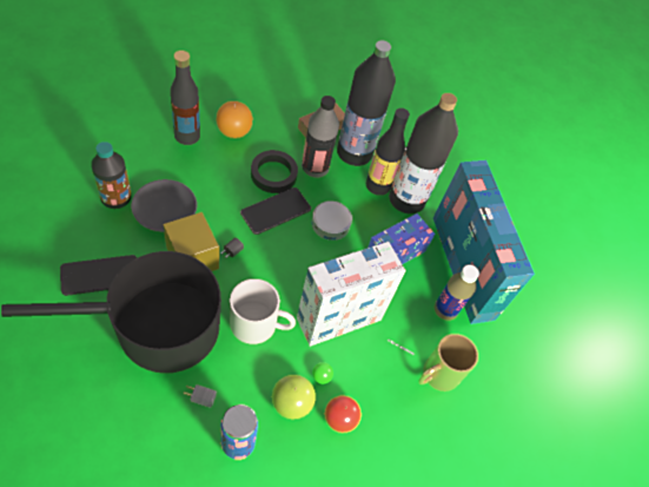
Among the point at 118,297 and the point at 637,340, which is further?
the point at 637,340

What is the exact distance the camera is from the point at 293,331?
1.249m

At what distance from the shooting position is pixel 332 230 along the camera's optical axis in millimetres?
1352

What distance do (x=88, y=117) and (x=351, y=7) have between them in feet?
2.614

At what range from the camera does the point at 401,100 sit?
164.3 centimetres

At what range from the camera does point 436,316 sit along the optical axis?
4.310ft

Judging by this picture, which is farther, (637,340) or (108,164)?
(637,340)

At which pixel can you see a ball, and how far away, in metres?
(323,373), 1.170 metres

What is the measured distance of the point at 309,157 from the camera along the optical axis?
1423 mm

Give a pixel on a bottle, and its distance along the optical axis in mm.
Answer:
(111,177), 1262 mm

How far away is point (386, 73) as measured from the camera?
4.264 ft

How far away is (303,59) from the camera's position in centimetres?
167.5

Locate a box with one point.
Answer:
(348,293)

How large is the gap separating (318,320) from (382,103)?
49.3 cm

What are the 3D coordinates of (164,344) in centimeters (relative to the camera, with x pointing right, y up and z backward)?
(-30.5, -19.3, -119.3)

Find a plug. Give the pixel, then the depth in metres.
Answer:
[203,395], 1.131 metres

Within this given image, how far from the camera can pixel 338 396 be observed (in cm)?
114.1

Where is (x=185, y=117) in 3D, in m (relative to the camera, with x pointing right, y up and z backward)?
(-0.303, 0.273, -1.394)

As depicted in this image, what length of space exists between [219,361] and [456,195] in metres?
0.586

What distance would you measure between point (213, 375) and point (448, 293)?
481 millimetres
